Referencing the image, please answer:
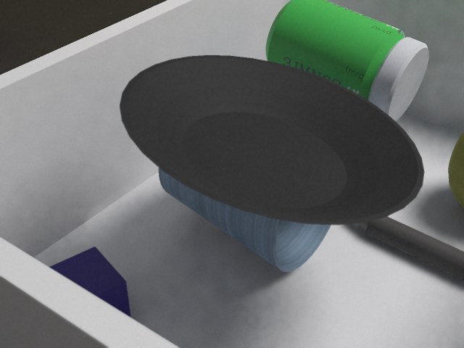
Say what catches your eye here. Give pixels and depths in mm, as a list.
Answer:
- plate (272, 140): 359 mm

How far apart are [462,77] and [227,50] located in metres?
0.181

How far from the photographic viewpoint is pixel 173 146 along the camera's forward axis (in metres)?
0.327

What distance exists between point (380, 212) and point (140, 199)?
21.9cm

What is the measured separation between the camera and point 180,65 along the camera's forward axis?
1.217ft

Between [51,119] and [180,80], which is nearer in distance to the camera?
[180,80]

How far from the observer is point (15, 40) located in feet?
2.282

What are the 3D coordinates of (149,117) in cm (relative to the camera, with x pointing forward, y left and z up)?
(33.0, 4.0, 2.8)

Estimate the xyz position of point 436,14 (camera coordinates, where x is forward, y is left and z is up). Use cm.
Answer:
(50.7, -15.3, 12.0)

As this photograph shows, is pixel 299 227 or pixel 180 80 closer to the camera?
pixel 180 80

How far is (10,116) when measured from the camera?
36.9 centimetres

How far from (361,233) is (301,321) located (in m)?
0.089

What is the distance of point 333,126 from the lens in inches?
14.80

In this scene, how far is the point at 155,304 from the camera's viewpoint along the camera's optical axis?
389 millimetres

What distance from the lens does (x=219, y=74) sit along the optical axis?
38.3 cm

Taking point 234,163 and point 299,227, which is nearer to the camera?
point 234,163

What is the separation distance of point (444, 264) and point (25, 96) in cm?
26.1

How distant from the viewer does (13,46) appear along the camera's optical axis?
2.244ft
